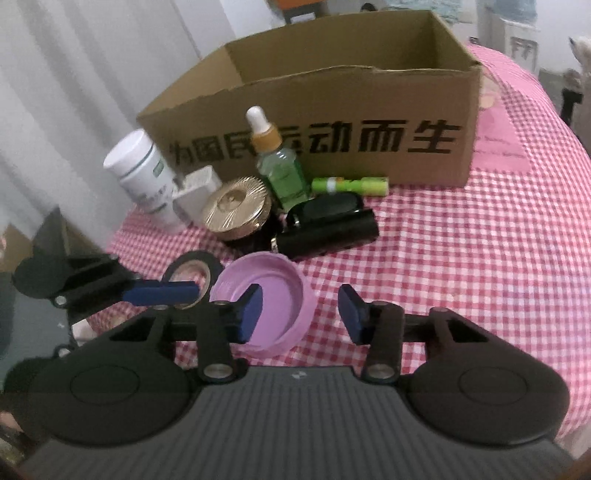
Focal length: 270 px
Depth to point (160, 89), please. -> 113.3 centimeters
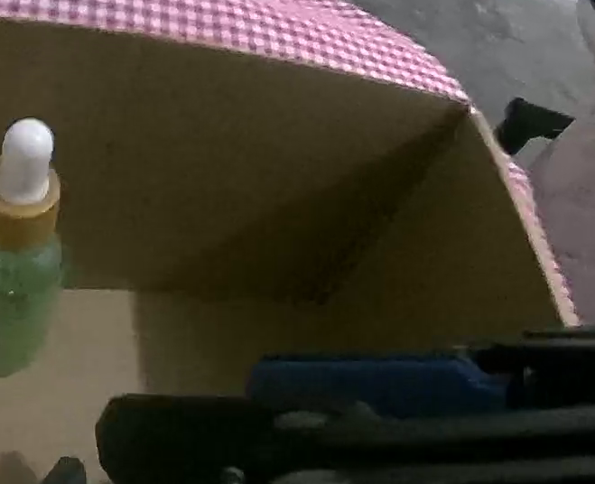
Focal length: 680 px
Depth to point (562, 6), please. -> 219.5 centimeters
